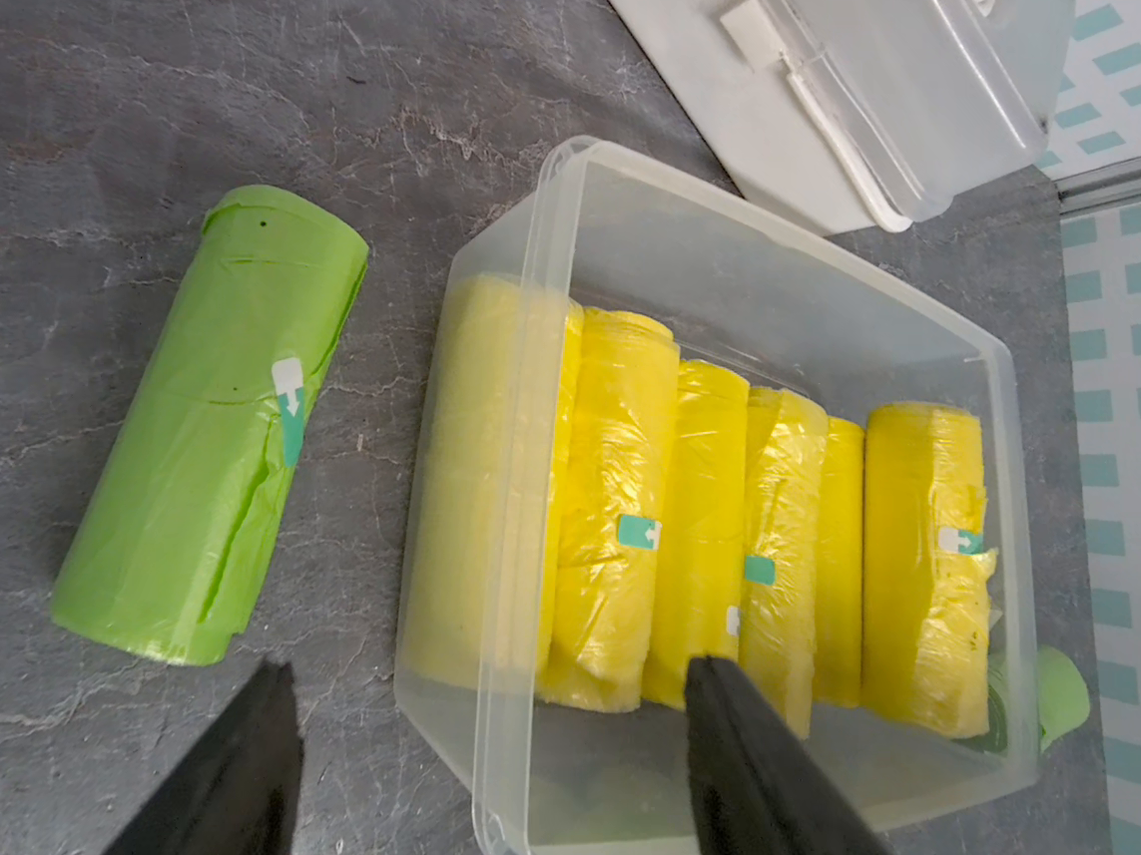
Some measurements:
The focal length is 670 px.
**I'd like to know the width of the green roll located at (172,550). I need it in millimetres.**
47 mm

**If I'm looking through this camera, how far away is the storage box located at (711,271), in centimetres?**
28.9 cm

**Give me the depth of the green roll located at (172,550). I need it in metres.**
0.172 m

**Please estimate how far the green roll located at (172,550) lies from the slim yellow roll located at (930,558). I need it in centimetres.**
31.9 cm

